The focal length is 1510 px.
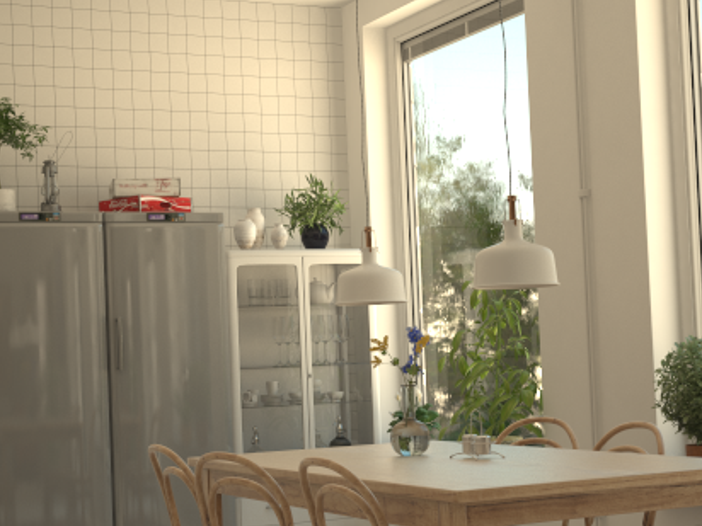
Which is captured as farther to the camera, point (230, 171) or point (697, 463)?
point (230, 171)

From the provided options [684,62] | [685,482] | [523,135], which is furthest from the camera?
[523,135]

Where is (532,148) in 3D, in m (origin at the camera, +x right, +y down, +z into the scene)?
(0.76, -0.48, 6.29)

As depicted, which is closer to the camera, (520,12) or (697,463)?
(697,463)

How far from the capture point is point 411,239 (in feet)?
25.2

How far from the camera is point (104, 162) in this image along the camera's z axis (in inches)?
290

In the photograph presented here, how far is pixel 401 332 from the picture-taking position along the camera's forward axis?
770cm

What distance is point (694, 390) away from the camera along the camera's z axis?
522 centimetres

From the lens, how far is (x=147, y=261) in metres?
6.89

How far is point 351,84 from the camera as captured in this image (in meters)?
7.88

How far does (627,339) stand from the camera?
569 centimetres

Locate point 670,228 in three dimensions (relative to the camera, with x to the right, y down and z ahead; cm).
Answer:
(120, -13, 562)

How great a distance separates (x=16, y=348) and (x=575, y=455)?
3187 millimetres

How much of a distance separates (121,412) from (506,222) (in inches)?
131

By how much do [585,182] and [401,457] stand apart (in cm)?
187

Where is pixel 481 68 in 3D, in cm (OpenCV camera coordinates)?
(61, -90, 701)

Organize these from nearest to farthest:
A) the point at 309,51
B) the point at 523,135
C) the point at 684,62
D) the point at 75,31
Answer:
the point at 684,62
the point at 523,135
the point at 75,31
the point at 309,51

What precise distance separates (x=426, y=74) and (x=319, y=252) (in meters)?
1.05

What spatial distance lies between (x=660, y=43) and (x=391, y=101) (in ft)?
7.60

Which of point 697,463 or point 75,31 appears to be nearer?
point 697,463

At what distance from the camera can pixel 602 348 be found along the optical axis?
19.2ft

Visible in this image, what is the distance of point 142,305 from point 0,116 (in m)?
1.05

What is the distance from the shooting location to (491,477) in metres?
3.59
